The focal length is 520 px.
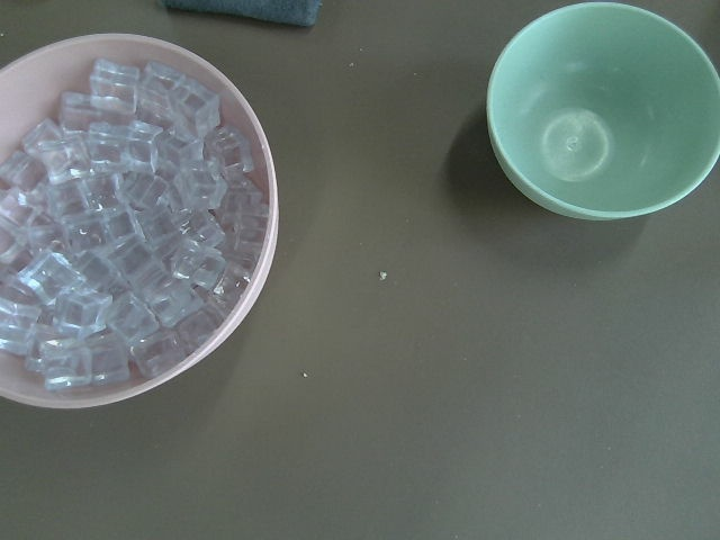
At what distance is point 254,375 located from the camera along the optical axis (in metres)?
0.341

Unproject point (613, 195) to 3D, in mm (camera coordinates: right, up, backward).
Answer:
(158, 46, -325)

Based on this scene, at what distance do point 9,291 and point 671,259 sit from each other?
40.1cm

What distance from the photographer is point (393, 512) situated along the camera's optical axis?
1.047ft

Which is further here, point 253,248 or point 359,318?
point 359,318

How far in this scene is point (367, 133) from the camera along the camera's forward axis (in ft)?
1.206

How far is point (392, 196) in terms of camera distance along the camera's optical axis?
35.8cm

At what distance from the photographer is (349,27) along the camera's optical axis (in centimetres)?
38.5

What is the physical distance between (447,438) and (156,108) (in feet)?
0.875

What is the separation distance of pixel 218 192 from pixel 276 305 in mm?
84

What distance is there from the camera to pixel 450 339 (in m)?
0.337

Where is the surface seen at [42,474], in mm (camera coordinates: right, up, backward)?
(-208, -134, -337)

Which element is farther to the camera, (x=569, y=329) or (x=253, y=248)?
(x=569, y=329)

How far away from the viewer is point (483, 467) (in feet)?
1.052

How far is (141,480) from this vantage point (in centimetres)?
33.2

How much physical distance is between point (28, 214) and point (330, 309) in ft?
0.636

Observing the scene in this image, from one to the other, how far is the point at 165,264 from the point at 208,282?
3.0 cm

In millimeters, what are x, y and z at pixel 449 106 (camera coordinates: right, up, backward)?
(62, 114, -367)

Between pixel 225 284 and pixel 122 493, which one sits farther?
pixel 122 493

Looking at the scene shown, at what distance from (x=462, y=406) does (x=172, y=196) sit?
221 mm

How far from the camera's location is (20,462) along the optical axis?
0.340 meters
